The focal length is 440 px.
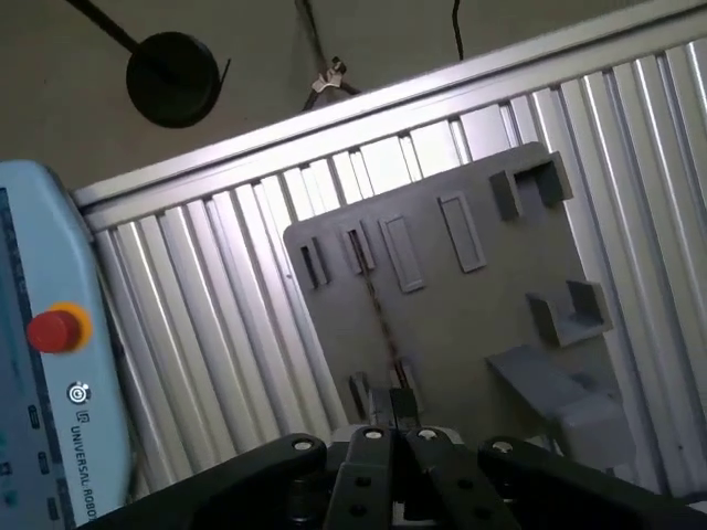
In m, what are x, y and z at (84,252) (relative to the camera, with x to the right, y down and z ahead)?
(-0.194, -0.013, 0.311)

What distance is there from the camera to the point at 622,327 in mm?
337

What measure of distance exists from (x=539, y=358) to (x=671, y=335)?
126mm

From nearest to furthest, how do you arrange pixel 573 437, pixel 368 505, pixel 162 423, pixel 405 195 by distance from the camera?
pixel 368 505 → pixel 573 437 → pixel 405 195 → pixel 162 423

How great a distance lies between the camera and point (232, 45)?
3.660 feet

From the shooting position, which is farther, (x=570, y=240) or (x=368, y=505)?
(x=570, y=240)

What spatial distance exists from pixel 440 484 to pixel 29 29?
4.978 ft

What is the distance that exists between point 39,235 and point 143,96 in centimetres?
96.5

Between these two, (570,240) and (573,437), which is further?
(570,240)

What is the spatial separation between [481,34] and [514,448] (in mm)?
1186

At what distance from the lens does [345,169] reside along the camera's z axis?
0.333 metres

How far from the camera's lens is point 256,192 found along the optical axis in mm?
338

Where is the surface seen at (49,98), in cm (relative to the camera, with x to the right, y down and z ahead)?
(-81.0, -45.4, 114.6)

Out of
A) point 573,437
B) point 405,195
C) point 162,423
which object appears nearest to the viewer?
point 573,437

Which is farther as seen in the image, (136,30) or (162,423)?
(136,30)

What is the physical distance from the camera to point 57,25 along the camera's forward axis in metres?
1.130

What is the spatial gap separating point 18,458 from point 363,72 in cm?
104.6

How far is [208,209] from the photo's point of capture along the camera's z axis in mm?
341

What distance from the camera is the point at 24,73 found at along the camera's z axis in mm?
1143

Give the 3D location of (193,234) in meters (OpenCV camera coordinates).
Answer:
(-0.125, -0.027, 0.340)

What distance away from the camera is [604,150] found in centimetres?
32.7

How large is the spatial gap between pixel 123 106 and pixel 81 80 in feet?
0.428

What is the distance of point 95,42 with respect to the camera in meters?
1.129
